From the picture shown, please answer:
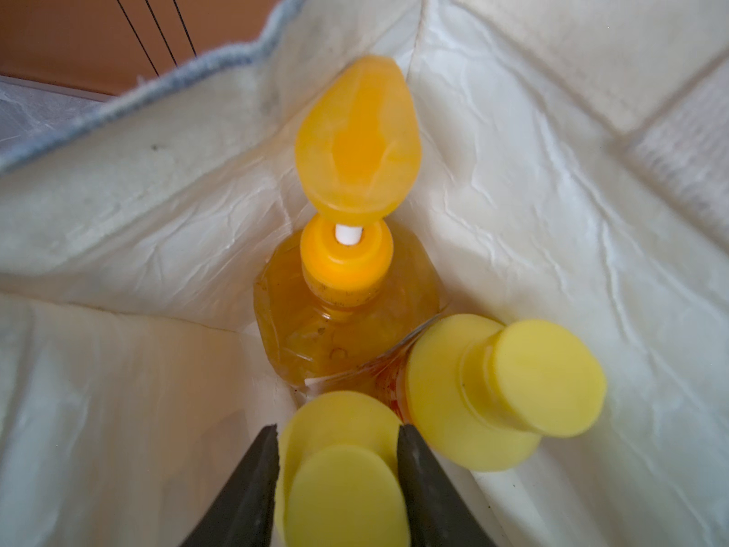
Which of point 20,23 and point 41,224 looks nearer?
point 41,224

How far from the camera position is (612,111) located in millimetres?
84

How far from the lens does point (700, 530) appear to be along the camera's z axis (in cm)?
9.9

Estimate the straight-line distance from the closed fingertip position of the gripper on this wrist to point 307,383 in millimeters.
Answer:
46

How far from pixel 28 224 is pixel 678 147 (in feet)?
0.492

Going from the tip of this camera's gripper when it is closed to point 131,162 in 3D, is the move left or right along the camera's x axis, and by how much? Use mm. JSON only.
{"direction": "left", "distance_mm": 47}

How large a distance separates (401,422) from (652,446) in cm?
7.9

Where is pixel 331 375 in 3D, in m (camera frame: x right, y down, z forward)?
(-0.015, 0.041, 0.132)

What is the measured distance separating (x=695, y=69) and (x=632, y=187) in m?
0.026

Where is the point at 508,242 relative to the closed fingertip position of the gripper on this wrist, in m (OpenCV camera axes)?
(0.064, -0.060, 0.030)

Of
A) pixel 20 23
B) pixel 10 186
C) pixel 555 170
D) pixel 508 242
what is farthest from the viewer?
pixel 20 23

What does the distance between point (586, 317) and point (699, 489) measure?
0.050m

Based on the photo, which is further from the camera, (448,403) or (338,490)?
(448,403)

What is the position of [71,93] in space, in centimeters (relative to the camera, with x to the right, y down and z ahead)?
(-44.8, -25.7, 42.3)

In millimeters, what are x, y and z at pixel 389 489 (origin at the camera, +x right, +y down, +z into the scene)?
(6, 48, 74)

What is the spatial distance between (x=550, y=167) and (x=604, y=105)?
22 millimetres

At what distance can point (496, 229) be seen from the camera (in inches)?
5.04

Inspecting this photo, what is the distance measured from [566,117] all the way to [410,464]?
0.100 metres

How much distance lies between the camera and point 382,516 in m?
0.072

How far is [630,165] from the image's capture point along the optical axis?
0.284 feet

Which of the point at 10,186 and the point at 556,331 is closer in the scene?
the point at 10,186

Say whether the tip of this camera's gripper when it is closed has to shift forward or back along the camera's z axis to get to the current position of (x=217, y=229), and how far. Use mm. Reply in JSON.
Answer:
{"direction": "forward", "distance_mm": 23}

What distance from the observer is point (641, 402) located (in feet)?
0.343

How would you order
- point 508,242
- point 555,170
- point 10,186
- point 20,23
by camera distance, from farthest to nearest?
point 20,23
point 508,242
point 555,170
point 10,186

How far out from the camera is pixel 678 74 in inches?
2.87

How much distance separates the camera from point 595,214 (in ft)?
0.325

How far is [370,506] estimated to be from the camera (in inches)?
2.85
